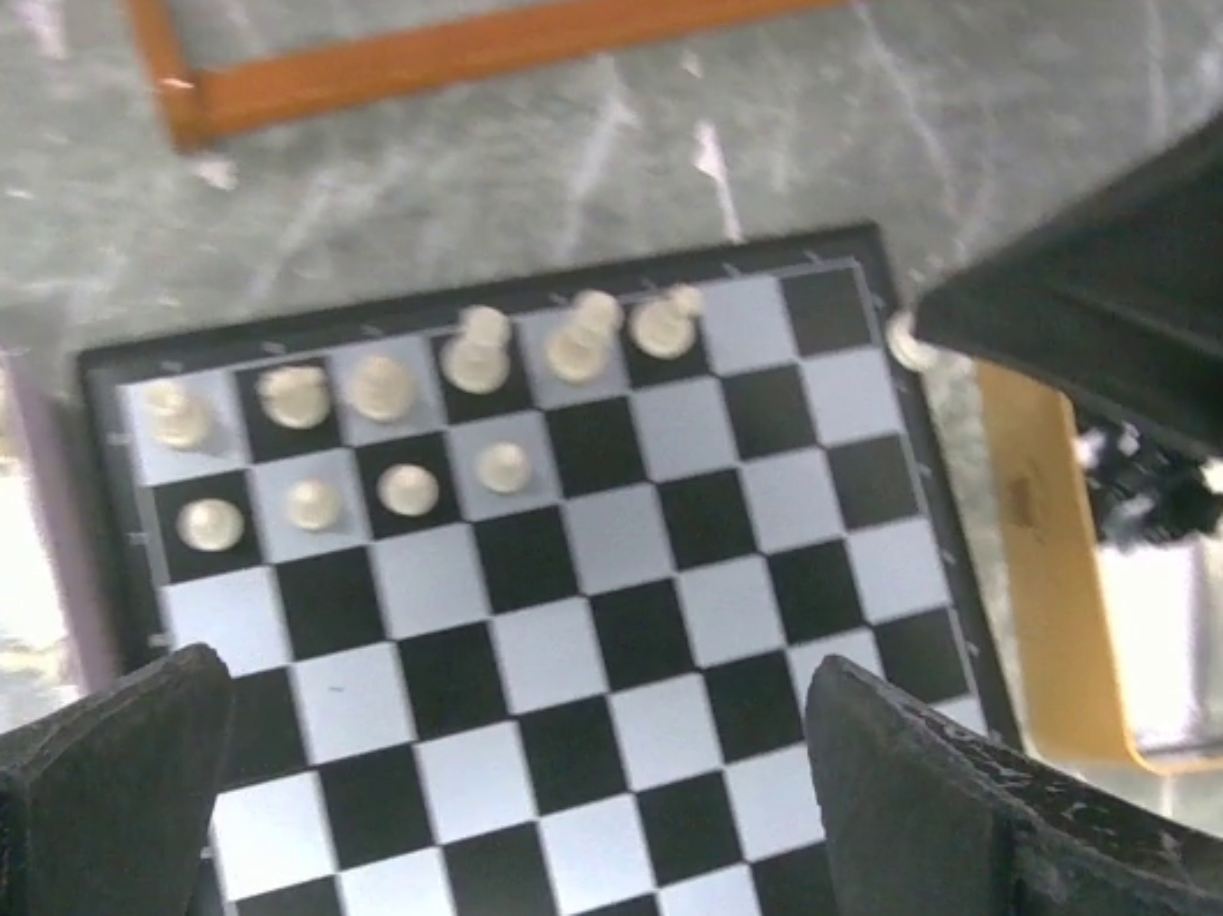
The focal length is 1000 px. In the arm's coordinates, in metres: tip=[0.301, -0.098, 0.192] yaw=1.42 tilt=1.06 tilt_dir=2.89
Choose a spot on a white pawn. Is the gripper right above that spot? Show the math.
White pawn: pixel (474, 358)
Going straight down, the gripper lands at: (442, 691)
Offset right in the picture: about 0.006 m
Offset up in the picture: about 0.103 m
Picture right, in the arm's axes = (cos(yaw), sin(yaw)) = (cos(1.42), sin(1.42)) = (0.150, 0.989)
Picture up, in the arm's axes = (-sin(yaw), cos(yaw)) = (-0.989, 0.150)
Move = offset right * picture right + offset up * picture up = 0.006 * (0.150, 0.989) + 0.103 * (-0.989, 0.150) = (-0.101, 0.021) m
New position = tip + move = (0.301, -0.098) + (-0.101, 0.021) = (0.200, -0.077) m
Distance to move = sqrt((-0.101)^2 + 0.021^2) = 0.103 m
Lined up (within 0.02 m)? 0.103 >= 0.02, so no
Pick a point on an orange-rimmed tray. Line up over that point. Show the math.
Orange-rimmed tray: pixel (344, 74)
Going straight down, the gripper lands at: (442, 691)
Offset right in the picture: about -0.039 m
Offset up in the picture: about 0.199 m
Picture right, in the arm's axes = (cos(yaw), sin(yaw)) = (cos(1.42), sin(1.42)) = (0.150, 0.989)
Picture up, in the arm's axes = (-sin(yaw), cos(yaw)) = (-0.989, 0.150)
Move = offset right * picture right + offset up * picture up = -0.039 * (0.150, 0.989) + 0.199 * (-0.989, 0.150) = (-0.203, -0.009) m
New position = tip + move = (0.301, -0.098) + (-0.203, -0.009) = (0.098, -0.107) m
Distance to move = sqrt((-0.203)^2 + (-0.009)^2) = 0.203 m
Lined up to begin with (within 0.02 m)? 0.203 >= 0.02, so no
